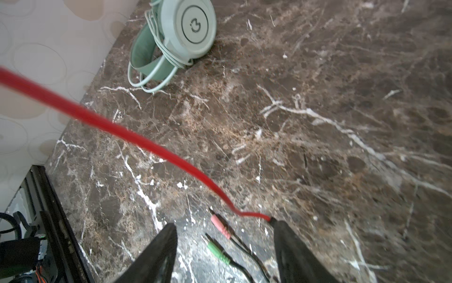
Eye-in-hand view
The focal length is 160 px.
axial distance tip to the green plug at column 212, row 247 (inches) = 2.6
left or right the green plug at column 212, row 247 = left
